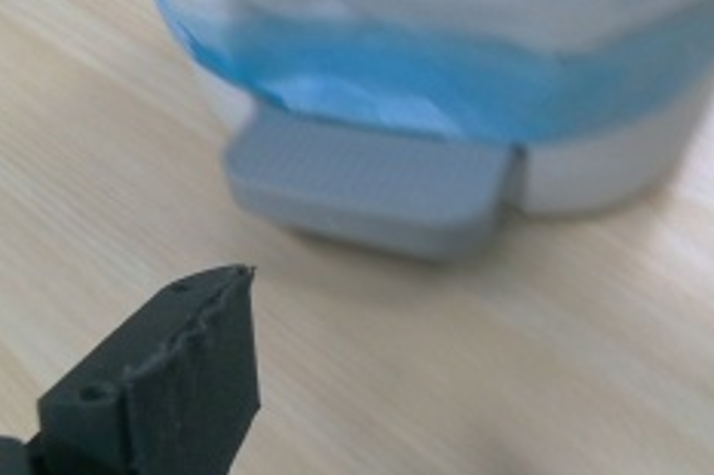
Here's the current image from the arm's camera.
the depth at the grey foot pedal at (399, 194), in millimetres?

152mm.

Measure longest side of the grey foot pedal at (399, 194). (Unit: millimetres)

66mm.

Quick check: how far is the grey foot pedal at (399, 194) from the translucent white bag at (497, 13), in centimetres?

4.4cm.

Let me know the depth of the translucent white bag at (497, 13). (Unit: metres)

0.140m.

